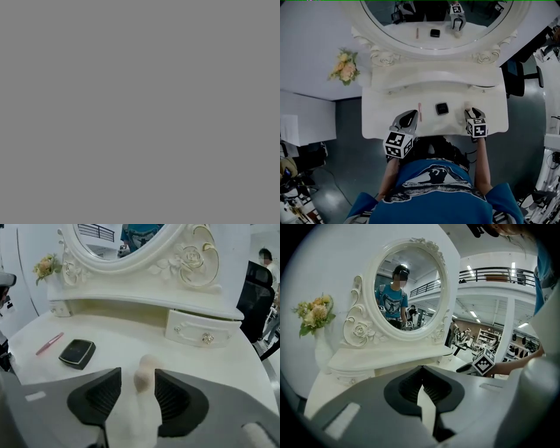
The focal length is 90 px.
How far away from the viewer does the pale beige makeup sponge located at [146, 367] sit?
A) 11.1 cm
B) 16.5 cm
-> B
How far away from the viewer does the point at [85, 361] sit?
A) 10.4 cm
B) 41.1 cm
C) 26.0 cm
D) 16.4 cm
-> D
How far away from the viewer does the point at [174, 386] sit?
A) 7.5 cm
B) 12.6 cm
C) 4.4 cm
D) 2.6 cm
-> A
